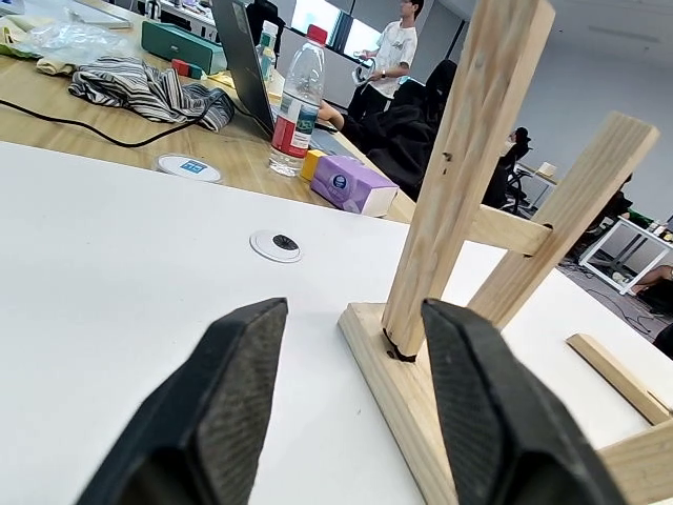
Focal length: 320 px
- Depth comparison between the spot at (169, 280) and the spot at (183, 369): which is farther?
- the spot at (169, 280)
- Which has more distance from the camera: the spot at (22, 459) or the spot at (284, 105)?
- the spot at (284, 105)
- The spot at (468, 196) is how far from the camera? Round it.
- 7 inches
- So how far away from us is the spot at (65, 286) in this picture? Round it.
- 9 inches
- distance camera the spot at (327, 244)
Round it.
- 16 inches
